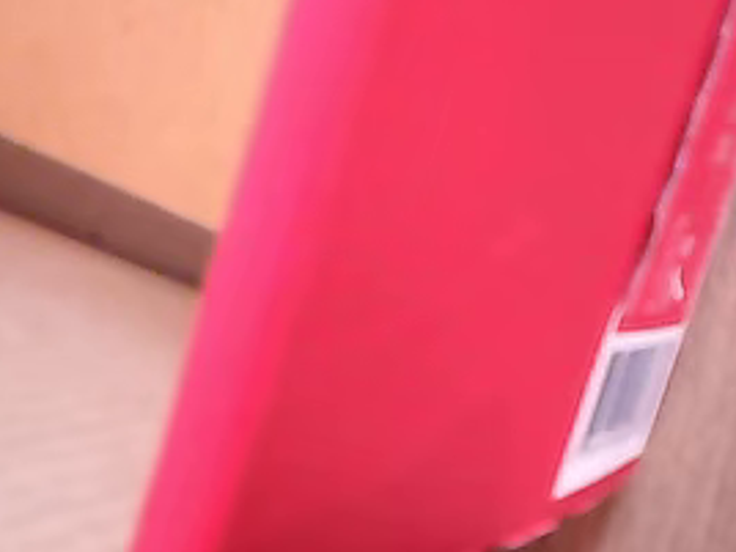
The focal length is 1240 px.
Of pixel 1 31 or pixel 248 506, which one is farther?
pixel 1 31

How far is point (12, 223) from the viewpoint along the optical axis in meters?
0.212

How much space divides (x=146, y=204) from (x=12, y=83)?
1.43 inches

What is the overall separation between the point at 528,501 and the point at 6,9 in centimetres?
15.2

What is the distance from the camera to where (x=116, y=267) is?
20.5 cm

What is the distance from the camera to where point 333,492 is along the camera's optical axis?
0.087m

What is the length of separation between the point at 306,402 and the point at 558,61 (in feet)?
0.118

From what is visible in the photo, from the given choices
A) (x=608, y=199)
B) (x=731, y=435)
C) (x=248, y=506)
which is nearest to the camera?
(x=248, y=506)

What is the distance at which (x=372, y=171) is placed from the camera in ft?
0.256

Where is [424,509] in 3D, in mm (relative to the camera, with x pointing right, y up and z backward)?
(5, -20, -103)

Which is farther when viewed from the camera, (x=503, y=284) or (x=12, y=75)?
(x=12, y=75)

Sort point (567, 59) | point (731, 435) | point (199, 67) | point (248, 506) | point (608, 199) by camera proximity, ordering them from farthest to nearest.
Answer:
point (199, 67) > point (731, 435) > point (608, 199) > point (567, 59) > point (248, 506)

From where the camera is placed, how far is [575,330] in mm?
123

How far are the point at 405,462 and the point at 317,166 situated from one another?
0.103ft

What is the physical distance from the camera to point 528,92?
9.4 centimetres

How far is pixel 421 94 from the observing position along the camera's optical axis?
0.263ft

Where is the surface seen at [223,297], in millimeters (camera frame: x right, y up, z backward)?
(-8, -1, -75)

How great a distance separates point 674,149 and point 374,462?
59 millimetres

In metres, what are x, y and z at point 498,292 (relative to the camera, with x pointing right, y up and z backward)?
(0.011, -0.001, -0.102)

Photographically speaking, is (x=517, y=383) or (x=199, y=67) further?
(x=199, y=67)

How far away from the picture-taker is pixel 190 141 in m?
0.216

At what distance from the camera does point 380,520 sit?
0.313ft
